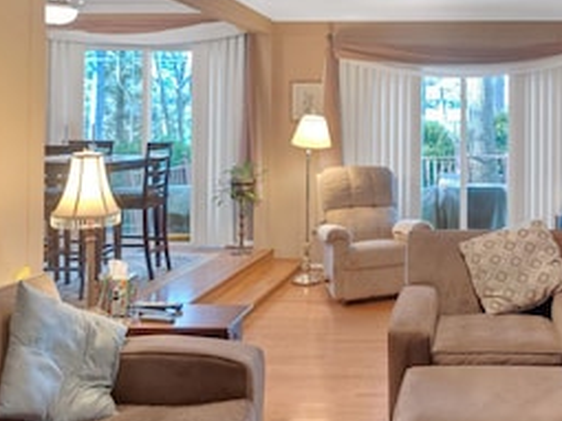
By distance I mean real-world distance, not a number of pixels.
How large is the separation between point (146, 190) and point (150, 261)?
74cm

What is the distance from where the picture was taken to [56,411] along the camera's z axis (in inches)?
91.8

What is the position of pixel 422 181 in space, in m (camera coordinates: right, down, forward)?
(1.44, -0.28, 6.21)

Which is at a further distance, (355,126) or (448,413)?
(355,126)

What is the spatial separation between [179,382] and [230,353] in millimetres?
186

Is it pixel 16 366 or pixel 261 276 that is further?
pixel 261 276

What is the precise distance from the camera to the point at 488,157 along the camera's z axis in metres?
6.04

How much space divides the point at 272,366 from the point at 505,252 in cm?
158

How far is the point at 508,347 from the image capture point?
2614 mm

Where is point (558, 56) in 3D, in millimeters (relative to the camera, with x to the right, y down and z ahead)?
(2666, -1474, 5453)

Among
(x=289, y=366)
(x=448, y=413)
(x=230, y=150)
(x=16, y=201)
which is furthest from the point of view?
(x=230, y=150)

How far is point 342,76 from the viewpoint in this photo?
6.11 metres

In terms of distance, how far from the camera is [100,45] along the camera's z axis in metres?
6.68

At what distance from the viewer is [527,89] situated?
5.73 metres

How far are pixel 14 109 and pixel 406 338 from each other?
1.91 meters

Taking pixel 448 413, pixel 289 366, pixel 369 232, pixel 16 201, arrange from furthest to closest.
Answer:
pixel 369 232, pixel 289 366, pixel 16 201, pixel 448 413

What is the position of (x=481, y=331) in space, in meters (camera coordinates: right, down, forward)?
(0.90, 0.55, 2.76)

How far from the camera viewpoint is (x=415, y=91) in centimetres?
603

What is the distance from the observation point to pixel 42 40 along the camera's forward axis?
10.0ft

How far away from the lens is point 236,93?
6.42 m

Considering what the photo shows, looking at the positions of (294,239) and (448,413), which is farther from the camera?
(294,239)

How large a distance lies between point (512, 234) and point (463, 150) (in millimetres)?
3148

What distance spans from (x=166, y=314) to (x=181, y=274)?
2483 millimetres
